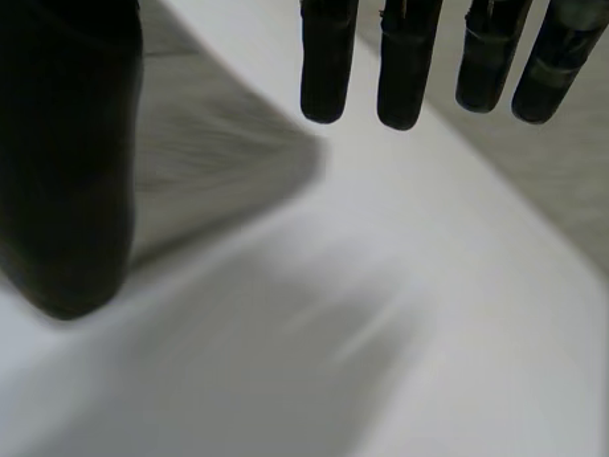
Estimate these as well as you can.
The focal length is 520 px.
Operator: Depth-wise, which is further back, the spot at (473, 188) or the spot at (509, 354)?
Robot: the spot at (473, 188)
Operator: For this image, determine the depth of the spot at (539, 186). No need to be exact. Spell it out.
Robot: five hundred eighty-three millimetres
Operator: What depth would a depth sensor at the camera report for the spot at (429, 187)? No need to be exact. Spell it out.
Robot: four hundred ninety-one millimetres
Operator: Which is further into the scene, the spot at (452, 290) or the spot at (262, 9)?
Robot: the spot at (262, 9)
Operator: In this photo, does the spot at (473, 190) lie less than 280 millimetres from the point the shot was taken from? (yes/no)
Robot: no
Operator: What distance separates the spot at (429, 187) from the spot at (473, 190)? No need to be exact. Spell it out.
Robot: seventy millimetres
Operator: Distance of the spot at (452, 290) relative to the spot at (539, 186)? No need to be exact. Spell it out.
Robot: two hundred forty millimetres
